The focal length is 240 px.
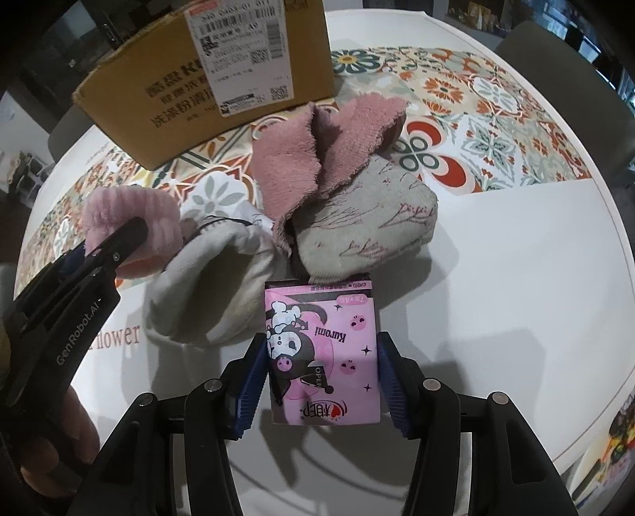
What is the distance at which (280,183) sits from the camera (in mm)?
130

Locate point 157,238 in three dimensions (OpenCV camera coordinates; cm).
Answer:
(-11.1, -2.4, 13.8)

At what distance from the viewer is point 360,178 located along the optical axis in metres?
0.125

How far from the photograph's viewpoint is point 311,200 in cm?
12.6

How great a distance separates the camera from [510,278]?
0.467ft

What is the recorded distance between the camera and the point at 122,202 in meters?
0.112

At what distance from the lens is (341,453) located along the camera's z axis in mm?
129

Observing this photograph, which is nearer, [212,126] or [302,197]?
[302,197]

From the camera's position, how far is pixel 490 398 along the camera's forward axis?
2.44 inches

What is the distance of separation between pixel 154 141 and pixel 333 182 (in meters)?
0.205

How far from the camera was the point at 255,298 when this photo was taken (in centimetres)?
12.5

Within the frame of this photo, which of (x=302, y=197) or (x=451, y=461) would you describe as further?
(x=302, y=197)

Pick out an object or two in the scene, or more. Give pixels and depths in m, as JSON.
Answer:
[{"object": "pink tissue pack", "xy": [322, 357], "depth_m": 0.101}]

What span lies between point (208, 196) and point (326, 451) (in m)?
0.222

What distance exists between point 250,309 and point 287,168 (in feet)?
0.268

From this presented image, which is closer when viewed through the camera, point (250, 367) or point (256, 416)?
point (250, 367)

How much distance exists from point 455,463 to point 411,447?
0.109 metres

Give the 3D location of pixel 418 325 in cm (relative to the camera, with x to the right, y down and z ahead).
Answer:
(6.2, 3.3, 14.5)
